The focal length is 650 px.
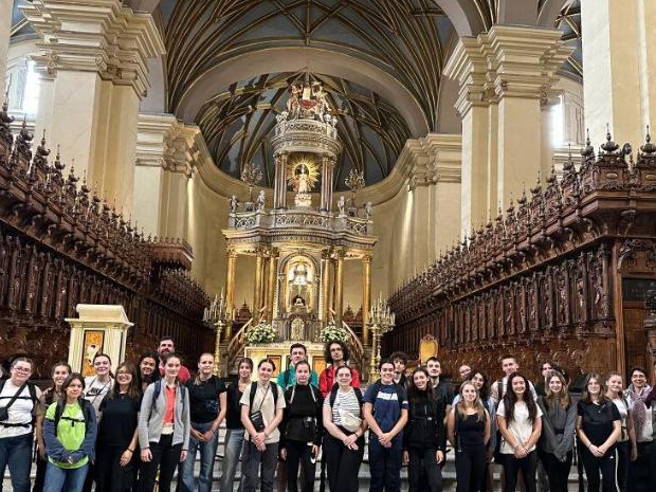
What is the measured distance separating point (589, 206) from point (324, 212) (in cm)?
1618

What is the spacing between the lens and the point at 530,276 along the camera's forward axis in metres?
10.3

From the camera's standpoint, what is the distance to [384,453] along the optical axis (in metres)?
5.03

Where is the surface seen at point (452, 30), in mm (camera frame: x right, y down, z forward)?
(3879, -6706, 20517)

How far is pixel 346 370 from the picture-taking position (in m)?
4.97

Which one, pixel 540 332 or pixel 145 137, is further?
pixel 145 137

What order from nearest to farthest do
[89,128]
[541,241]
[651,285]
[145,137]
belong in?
[651,285] < [541,241] < [89,128] < [145,137]

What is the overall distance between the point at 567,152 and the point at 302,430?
65.3 ft

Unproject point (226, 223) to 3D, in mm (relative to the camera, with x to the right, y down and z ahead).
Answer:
(-4591, -998, 30146)

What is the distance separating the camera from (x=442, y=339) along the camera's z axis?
1546 centimetres

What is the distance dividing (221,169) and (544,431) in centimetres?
2670

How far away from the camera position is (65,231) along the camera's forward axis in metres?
10.2

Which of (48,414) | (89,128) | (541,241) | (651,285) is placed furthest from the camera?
(89,128)

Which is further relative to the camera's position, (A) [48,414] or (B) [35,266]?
(B) [35,266]

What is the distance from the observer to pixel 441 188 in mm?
20880

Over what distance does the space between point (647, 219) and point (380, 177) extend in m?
23.4

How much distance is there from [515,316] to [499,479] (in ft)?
17.4

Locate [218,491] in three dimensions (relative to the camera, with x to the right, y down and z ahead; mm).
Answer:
(-967, 2171, 5745)

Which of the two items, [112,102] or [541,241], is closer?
[541,241]

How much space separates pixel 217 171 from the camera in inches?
1161

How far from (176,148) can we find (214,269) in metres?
8.56

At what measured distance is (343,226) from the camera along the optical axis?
914 inches

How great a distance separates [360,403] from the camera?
511cm
